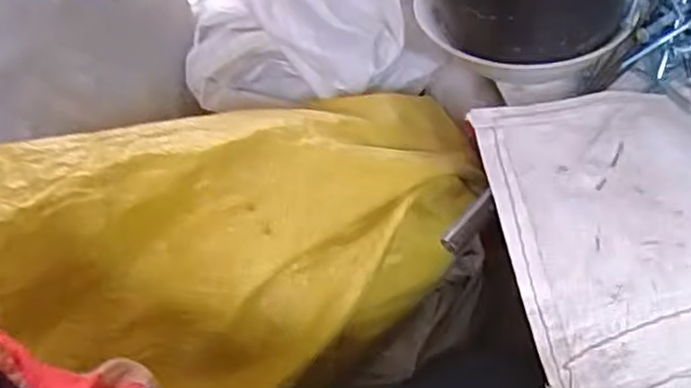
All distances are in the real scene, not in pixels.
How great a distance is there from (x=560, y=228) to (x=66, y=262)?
1.007ft

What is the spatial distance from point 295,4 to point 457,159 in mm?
187

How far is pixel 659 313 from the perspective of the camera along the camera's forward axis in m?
0.40

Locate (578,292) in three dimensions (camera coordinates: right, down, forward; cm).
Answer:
(14.7, 6.3, 41.9)

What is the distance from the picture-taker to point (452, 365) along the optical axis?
0.61 m

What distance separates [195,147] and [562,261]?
256mm

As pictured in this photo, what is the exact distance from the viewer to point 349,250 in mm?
536

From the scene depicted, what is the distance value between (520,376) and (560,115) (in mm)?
237

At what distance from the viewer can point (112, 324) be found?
0.51 metres

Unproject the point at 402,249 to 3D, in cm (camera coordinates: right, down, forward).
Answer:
(5.0, 4.6, 57.9)

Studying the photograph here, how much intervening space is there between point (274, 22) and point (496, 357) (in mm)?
343

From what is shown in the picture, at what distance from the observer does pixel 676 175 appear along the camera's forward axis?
0.47m

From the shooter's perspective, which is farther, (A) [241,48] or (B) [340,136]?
(A) [241,48]

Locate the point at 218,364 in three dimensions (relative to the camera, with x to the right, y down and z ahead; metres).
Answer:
(-0.083, 0.121, 0.536)

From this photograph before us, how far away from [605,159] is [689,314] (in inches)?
5.11

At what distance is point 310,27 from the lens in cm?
60.5

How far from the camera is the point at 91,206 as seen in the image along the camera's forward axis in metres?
0.48

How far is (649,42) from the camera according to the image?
0.54m

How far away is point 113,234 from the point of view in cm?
48.6
